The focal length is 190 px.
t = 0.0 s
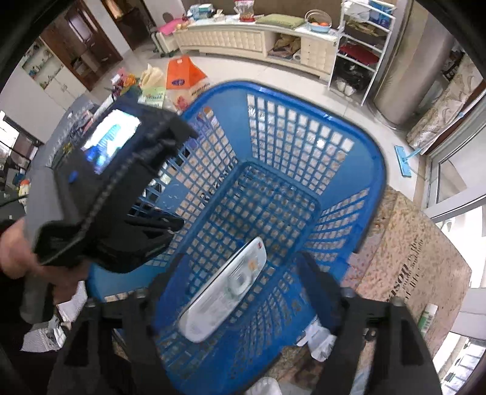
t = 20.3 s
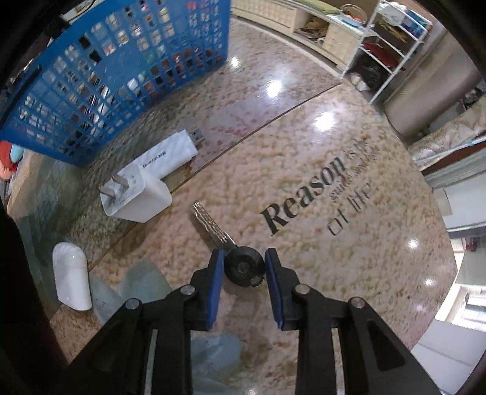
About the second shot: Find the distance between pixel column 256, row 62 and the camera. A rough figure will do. 182 millimeters
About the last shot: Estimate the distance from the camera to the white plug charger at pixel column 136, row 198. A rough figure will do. 106 millimeters
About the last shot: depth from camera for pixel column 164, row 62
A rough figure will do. 127 millimeters
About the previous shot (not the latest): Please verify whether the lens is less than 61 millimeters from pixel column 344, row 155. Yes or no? no
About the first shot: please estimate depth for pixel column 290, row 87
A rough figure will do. 1226 millimeters
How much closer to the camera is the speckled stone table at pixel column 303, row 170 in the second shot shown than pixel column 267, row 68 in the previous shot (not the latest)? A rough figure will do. 1167 millimeters
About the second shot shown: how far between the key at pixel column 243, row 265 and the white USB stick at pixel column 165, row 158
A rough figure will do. 108 millimeters
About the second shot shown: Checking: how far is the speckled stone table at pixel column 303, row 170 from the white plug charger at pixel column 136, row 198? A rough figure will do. 134 millimeters
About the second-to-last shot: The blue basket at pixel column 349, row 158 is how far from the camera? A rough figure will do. 142 millimeters
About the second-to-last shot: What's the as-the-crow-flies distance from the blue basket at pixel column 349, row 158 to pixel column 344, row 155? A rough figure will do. 12 millimeters
